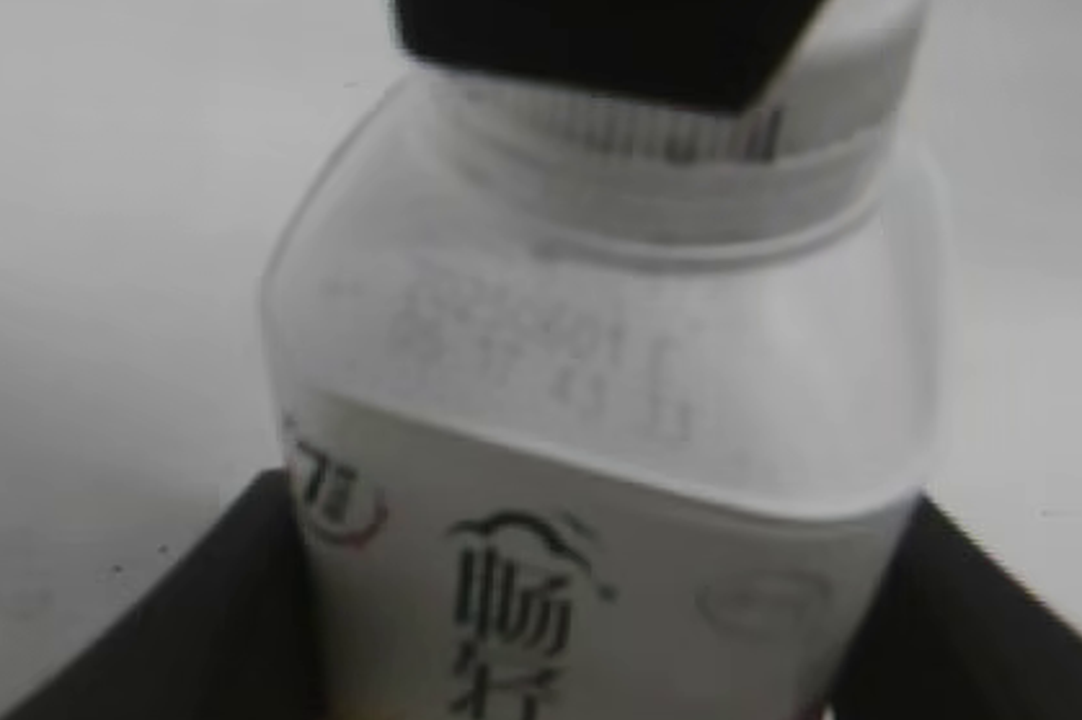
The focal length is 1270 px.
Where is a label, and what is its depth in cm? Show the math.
Position in the image: (582, 661)
Edge pixels: (321, 619), (861, 619)
Apparent size = 861 - 321 = 540 px
Physical size ≈ 4.2 cm
Depth = focal length × physical size / apparent size = 1270 × 4.2 / 540 = 9.9 cm
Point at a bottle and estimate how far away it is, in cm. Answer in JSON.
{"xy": [587, 576], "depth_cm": 8.7}
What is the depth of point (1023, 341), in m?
0.239
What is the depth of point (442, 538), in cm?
8.9
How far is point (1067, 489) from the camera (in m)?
0.209
